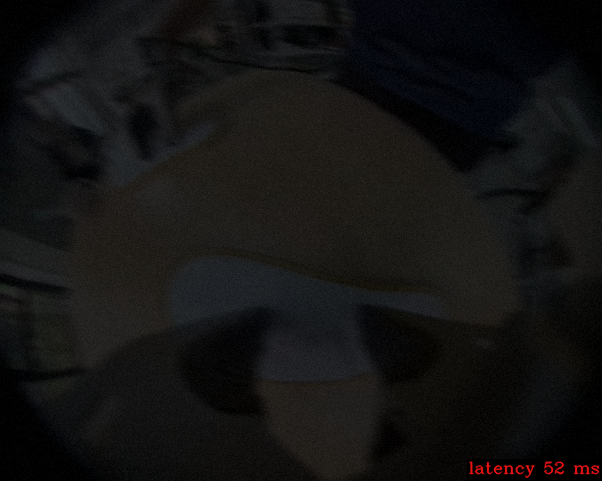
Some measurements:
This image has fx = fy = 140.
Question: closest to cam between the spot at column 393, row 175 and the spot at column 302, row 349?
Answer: the spot at column 302, row 349

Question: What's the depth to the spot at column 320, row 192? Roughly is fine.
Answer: 0.14 metres

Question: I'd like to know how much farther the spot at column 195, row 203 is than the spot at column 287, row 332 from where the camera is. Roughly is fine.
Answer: 0.04 metres

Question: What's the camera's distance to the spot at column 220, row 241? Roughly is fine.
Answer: 0.13 metres

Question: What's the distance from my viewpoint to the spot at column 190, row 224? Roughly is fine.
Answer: 0.13 metres

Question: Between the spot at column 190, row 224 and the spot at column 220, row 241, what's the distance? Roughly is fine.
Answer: 0.05 metres

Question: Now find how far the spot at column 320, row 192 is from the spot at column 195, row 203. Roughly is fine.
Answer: 0.14 metres

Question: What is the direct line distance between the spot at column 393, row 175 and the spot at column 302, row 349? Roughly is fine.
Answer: 0.22 metres

